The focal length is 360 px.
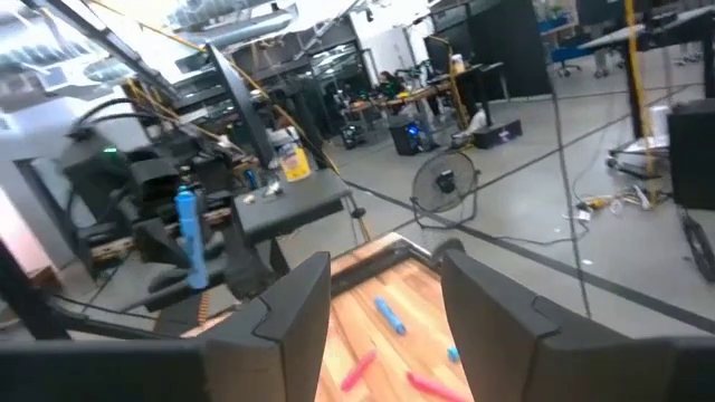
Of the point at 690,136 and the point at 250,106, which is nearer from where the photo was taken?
the point at 250,106

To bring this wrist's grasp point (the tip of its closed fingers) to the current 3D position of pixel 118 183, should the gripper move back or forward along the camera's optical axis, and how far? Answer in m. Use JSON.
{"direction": "forward", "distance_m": 0.351}

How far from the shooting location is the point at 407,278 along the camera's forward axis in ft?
2.676

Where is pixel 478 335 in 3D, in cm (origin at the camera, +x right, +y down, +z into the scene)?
(2.9, 3.0, 8.3)

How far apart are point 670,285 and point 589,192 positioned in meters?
1.143

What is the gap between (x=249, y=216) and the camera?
1227mm

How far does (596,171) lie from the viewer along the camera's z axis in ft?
9.521

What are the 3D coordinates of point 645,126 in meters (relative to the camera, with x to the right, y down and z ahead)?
(2.254, -0.598, 2.778)

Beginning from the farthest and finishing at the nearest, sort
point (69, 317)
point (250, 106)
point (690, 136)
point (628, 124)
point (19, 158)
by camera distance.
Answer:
point (19, 158) → point (628, 124) → point (690, 136) → point (250, 106) → point (69, 317)

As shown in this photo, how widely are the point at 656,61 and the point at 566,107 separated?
1.058m

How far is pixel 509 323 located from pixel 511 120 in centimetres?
511.8

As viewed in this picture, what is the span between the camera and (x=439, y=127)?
550.1 centimetres

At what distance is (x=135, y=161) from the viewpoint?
18.96 inches

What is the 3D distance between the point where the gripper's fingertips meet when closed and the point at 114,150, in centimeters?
46.8

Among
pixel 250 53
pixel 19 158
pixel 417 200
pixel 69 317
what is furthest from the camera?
pixel 250 53

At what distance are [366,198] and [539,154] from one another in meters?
1.888

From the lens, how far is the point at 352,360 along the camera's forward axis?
632 millimetres

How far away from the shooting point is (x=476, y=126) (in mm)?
4741

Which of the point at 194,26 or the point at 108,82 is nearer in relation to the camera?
the point at 108,82

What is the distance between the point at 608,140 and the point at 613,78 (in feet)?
9.379

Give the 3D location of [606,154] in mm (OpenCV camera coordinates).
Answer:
(2186, -427, 3116)

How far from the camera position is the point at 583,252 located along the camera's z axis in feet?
6.682

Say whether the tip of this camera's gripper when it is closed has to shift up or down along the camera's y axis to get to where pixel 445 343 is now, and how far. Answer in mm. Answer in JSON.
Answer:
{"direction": "down", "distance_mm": 212}

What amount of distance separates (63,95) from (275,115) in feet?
17.083

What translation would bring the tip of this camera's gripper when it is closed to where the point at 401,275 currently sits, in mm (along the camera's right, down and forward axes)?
(98, 146, 725)

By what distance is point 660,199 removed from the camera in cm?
224.3

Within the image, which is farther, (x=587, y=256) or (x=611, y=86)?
(x=611, y=86)
